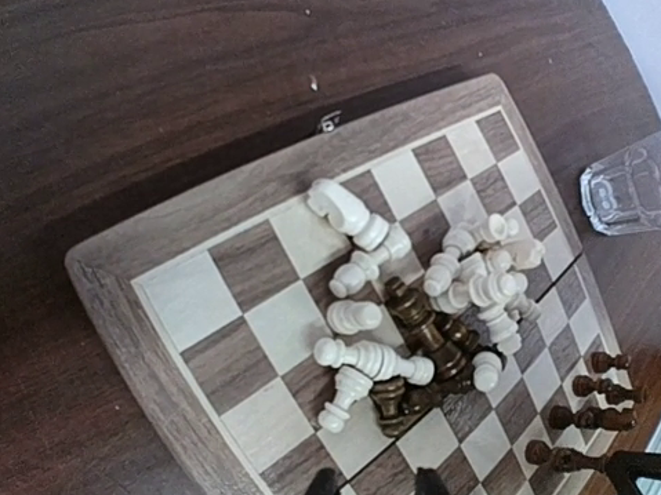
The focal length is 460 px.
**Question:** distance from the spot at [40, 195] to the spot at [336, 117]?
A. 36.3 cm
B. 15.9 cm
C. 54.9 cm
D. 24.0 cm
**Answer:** B. 15.9 cm

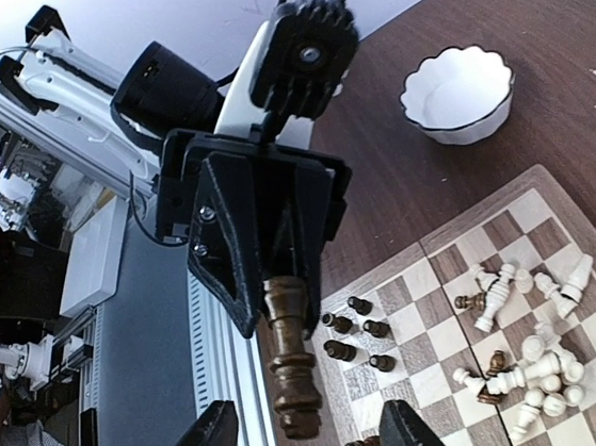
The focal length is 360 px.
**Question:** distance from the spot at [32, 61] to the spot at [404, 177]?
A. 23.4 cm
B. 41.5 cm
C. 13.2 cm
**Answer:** B. 41.5 cm

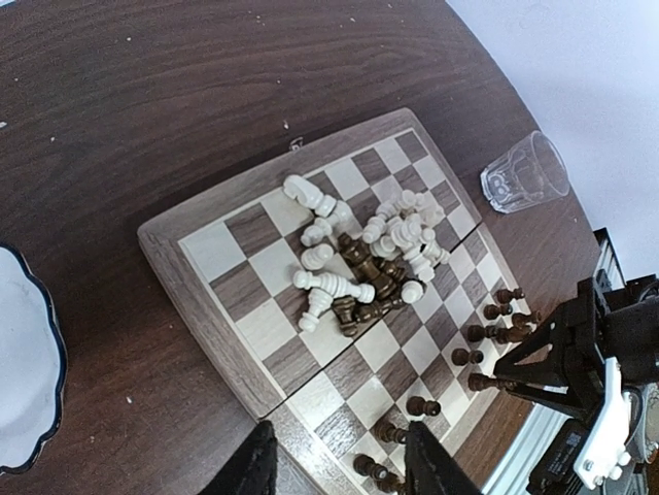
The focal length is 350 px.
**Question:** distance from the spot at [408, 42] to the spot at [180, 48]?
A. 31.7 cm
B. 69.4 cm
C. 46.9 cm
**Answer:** A. 31.7 cm

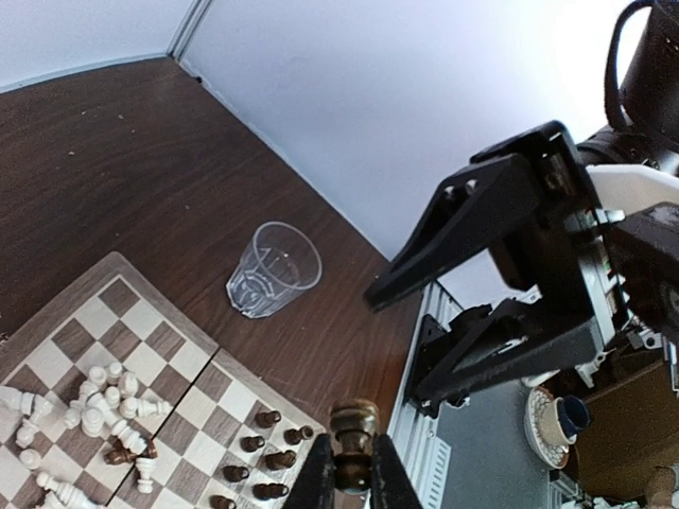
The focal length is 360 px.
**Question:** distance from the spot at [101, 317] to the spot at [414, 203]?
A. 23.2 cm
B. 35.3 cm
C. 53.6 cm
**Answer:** C. 53.6 cm

